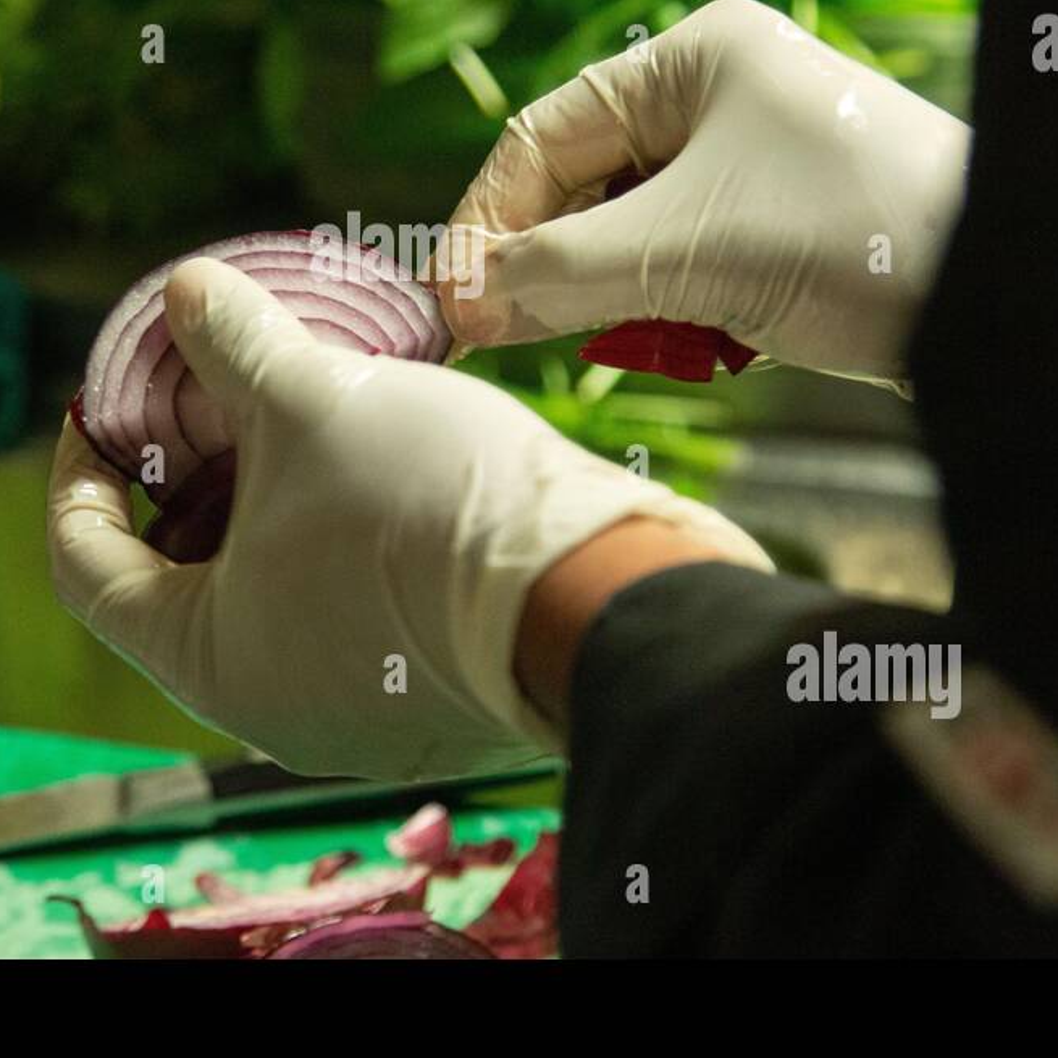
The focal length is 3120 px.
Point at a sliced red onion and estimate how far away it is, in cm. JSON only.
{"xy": [188, 415], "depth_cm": 68.1}
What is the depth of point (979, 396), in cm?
53.4
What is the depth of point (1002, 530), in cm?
53.8
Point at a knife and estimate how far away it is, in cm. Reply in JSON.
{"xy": [4, 826], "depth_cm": 85.2}
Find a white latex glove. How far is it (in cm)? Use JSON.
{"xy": [346, 549], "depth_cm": 63.2}
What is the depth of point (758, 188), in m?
0.694
